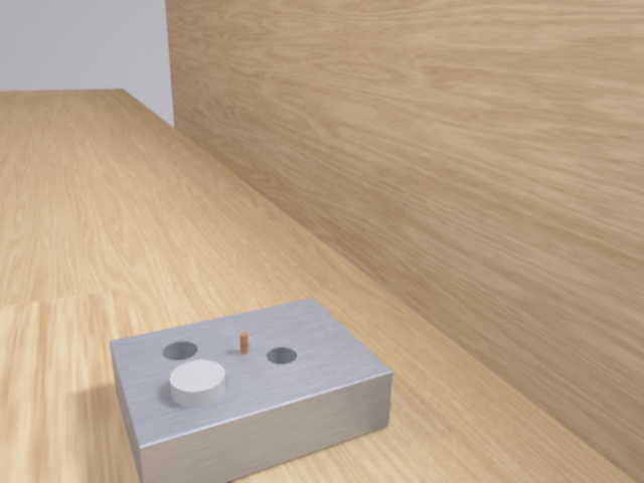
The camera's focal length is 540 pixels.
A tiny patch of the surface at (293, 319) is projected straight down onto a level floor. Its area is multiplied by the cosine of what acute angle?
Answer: 0 degrees
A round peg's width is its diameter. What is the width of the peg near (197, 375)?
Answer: 2.4 cm
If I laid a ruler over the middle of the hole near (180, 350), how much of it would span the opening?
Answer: 1.8 cm
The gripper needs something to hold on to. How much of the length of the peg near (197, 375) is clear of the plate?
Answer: 0.8 cm
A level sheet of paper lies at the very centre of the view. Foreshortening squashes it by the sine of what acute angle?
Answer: 21 degrees
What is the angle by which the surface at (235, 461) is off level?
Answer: 90 degrees
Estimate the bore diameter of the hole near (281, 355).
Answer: 1.5 cm
